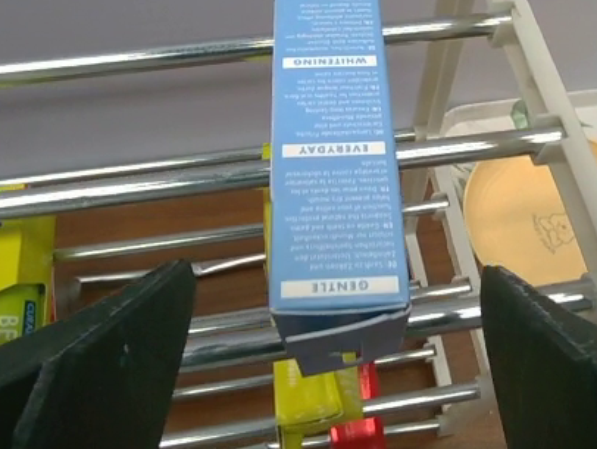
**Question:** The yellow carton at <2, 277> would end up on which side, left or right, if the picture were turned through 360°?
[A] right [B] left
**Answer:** [B] left

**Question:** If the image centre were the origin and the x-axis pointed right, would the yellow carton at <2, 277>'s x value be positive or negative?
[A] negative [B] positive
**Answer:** [A] negative

